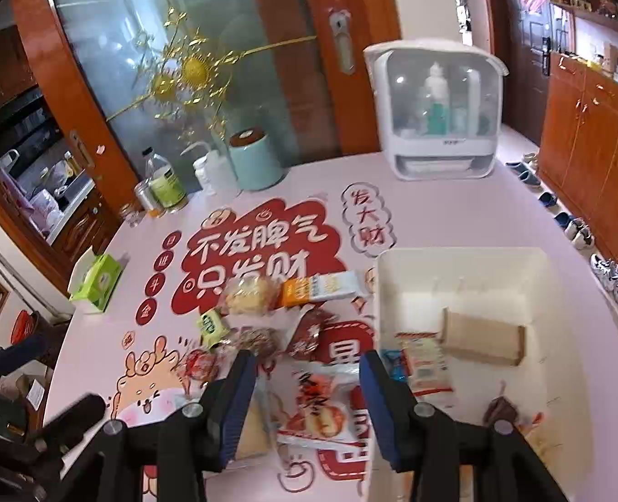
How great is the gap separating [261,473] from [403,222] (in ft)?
1.50

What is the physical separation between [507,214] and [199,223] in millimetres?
679

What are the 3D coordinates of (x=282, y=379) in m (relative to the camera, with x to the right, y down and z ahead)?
(-0.035, 0.166, 0.334)

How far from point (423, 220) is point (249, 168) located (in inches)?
15.54

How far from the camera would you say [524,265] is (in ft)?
0.99

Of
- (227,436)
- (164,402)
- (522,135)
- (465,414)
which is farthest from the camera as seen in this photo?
(522,135)

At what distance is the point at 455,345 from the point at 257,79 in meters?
0.69

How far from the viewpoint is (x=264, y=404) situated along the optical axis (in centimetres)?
29.7

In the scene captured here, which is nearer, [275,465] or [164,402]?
[275,465]

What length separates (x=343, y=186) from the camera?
60.3 centimetres

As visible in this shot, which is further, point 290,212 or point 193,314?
point 290,212

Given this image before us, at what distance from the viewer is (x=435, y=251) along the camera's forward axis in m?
0.32

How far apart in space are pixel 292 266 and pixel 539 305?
1.293ft

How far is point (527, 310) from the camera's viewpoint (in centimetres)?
30.7

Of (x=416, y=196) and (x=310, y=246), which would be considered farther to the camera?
(x=416, y=196)

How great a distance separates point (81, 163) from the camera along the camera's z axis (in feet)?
2.20

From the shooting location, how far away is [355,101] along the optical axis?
2.008ft

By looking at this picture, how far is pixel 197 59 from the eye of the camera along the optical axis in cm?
51.8

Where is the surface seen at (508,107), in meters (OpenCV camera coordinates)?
(2.183, -1.676, 2.208)

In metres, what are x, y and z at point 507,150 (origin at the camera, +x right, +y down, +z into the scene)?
(1.771, -0.969, 1.926)

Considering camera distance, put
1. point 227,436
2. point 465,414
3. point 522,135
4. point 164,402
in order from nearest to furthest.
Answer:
point 227,436 < point 465,414 < point 164,402 < point 522,135

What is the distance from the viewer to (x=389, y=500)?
7.54 inches

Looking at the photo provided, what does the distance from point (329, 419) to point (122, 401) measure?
358 millimetres
